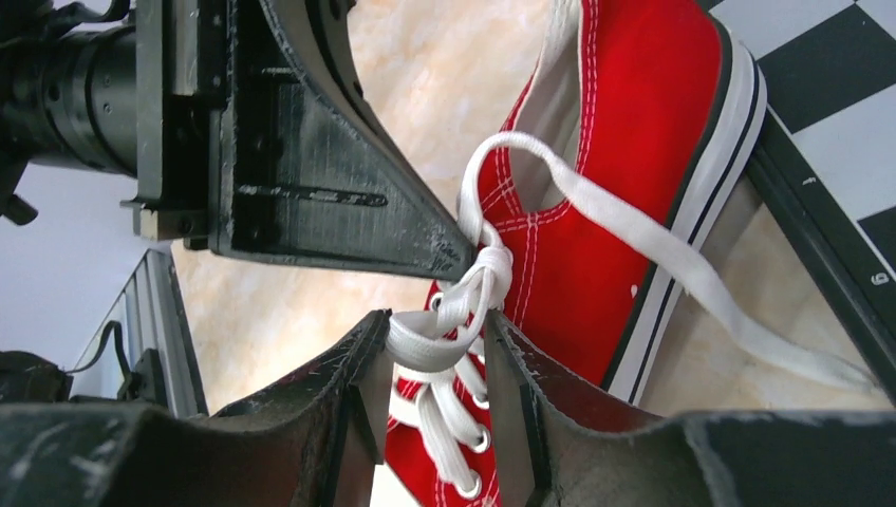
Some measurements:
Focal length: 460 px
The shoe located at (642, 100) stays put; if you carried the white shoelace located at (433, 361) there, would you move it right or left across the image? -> Right.
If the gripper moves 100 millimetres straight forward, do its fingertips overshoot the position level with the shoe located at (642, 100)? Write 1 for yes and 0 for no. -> 1
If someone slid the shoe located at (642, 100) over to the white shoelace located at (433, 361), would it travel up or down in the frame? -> Down.
